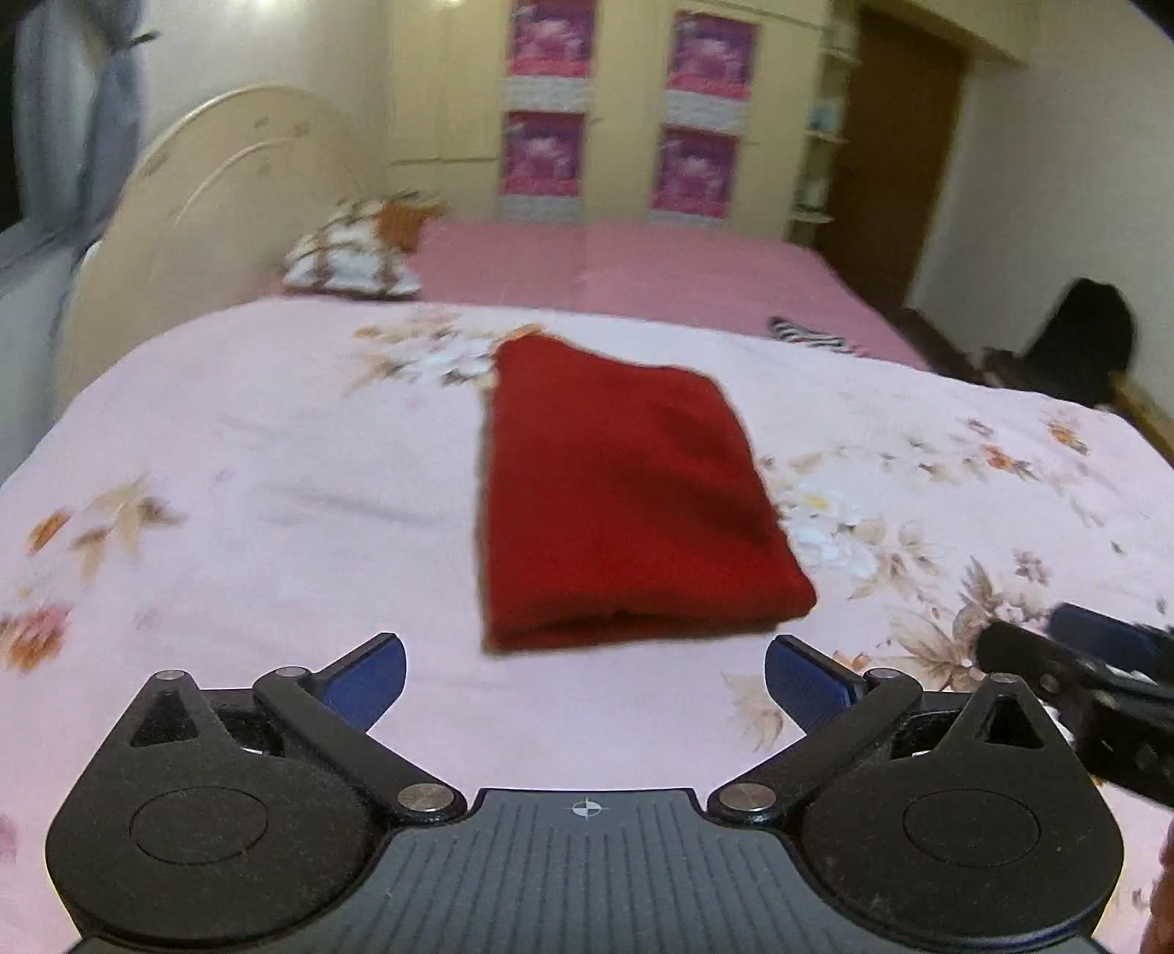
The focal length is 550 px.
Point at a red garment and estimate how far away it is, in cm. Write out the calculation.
Location: (629, 514)
Endpoints: (486, 494), (759, 480)
Size in pixels = √((759 - 486)² + (494 - 480)²) = 273 px
True size ≈ 19.7 cm
Depth = focal length × true size / size in pixels = 550 × 19.7 / 273 = 39.7 cm
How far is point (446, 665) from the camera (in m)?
0.308
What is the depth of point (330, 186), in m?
1.629
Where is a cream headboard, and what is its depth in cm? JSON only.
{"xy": [250, 173], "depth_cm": 113.1}
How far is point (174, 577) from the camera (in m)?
0.320
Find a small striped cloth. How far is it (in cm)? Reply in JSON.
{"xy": [792, 329], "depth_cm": 130.0}
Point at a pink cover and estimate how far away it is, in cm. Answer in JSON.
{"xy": [629, 269], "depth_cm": 151.4}
